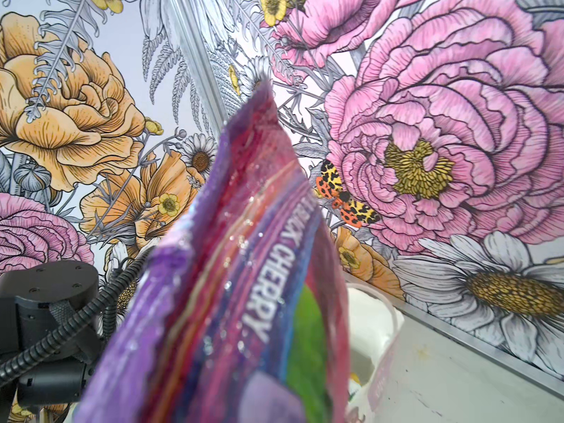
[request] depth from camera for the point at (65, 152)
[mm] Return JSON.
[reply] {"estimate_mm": 438}
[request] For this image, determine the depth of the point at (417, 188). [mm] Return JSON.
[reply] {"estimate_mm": 402}
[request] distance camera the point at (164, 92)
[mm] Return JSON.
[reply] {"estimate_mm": 547}
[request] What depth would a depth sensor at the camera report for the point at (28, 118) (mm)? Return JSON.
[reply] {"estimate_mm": 391}
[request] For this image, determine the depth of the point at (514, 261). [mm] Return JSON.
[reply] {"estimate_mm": 364}
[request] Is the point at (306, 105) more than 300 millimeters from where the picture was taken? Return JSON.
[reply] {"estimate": true}
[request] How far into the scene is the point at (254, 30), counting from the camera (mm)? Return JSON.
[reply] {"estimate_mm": 455}
